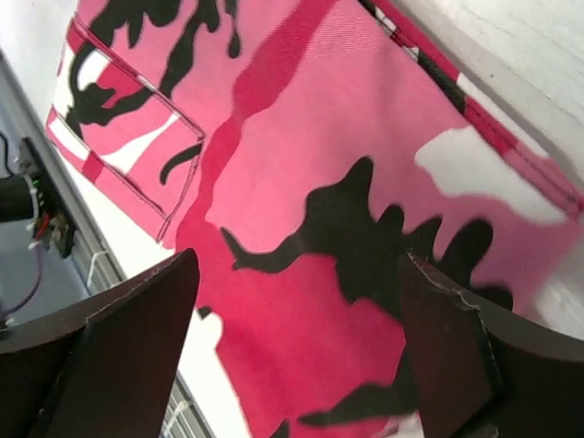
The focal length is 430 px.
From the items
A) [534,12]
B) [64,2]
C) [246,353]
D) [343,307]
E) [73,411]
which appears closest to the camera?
[73,411]

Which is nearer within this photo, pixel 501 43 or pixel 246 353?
pixel 501 43

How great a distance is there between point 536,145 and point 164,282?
0.132 metres

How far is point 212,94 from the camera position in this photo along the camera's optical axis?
246mm

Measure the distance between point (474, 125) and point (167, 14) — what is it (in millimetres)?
199

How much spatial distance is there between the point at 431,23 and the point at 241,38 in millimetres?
93

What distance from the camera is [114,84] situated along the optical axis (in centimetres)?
29.3

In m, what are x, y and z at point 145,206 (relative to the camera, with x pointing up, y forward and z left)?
(0.009, 0.311, 0.104)

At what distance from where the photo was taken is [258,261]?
0.246 meters

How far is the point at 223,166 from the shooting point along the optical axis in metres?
0.255

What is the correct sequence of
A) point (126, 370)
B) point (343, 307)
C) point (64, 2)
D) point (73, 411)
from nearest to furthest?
point (73, 411) → point (126, 370) → point (343, 307) → point (64, 2)

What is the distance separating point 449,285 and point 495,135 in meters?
0.071

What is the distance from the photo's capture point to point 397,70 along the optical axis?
0.548ft

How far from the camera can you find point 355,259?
194 mm

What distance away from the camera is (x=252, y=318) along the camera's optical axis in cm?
25.6

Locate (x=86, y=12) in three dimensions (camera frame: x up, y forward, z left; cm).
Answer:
(14.0, 29.5, 14.0)

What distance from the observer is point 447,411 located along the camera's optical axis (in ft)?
0.310

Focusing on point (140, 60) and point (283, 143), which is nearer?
point (283, 143)

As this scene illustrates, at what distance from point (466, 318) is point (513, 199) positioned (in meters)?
0.080

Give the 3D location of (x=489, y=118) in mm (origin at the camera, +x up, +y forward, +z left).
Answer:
(37, 153, -73)

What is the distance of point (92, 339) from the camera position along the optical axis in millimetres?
82

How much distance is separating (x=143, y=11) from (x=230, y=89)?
0.306ft
